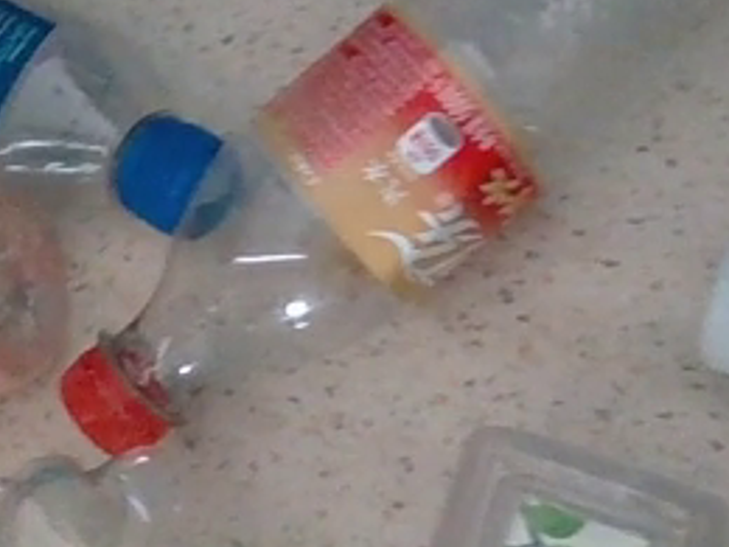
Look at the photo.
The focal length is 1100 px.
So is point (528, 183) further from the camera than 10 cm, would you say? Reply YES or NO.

YES

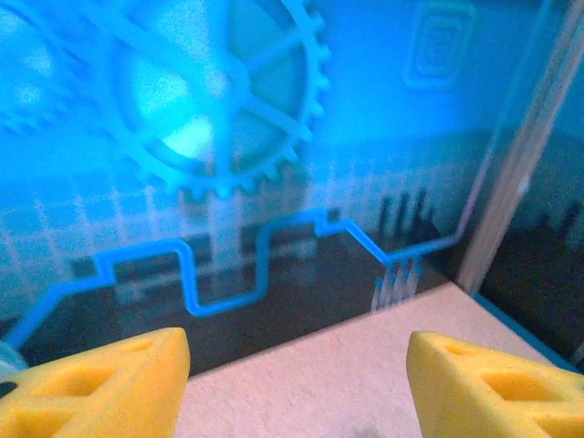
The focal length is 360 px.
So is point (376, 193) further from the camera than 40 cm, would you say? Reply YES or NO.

YES

